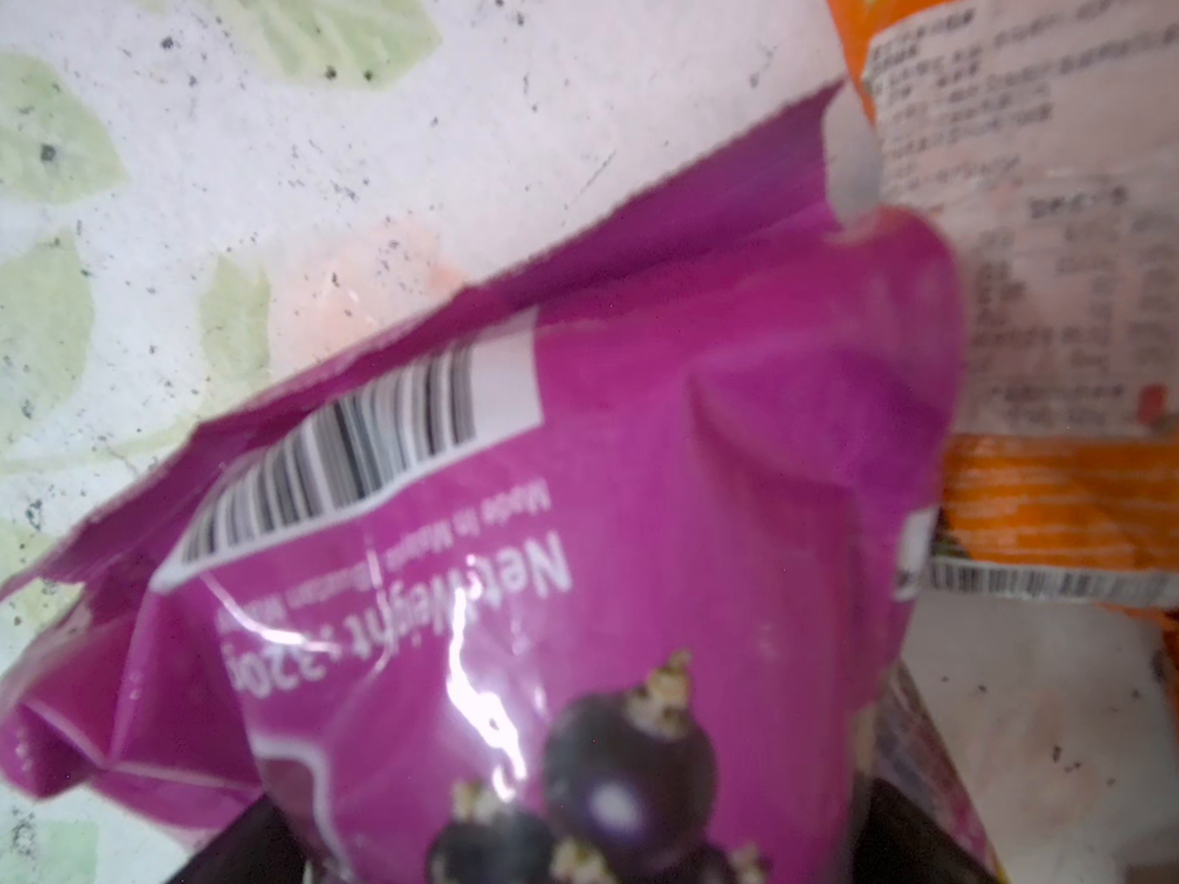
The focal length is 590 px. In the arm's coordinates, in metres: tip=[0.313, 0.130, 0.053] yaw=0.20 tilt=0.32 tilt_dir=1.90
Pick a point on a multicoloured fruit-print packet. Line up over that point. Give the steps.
Multicoloured fruit-print packet: pixel (1143, 103)
Going straight down, the gripper lands at: (578, 680)
Offset right in the image ≈ 0.069 m
Offset up in the image ≈ 0.095 m
Image right, in the arm's axes = (cos(yaw), sin(yaw)) = (cos(0.20), sin(0.20)) = (0.980, 0.199)
Image up, in the arm's axes = (-sin(yaw), cos(yaw)) = (-0.199, 0.980)
Move = offset right × image right + offset up × image up = 0.069 × (0.980, 0.199) + 0.095 × (-0.199, 0.980) = (0.049, 0.107) m
Goal = tip + move = (0.313, 0.130) + (0.049, 0.107) = (0.362, 0.237) m
Distance to move = √(0.049² + 0.107²) = 0.118 m
Already lined up (within 0.02 m)? 0.118 ≥ 0.02, so no
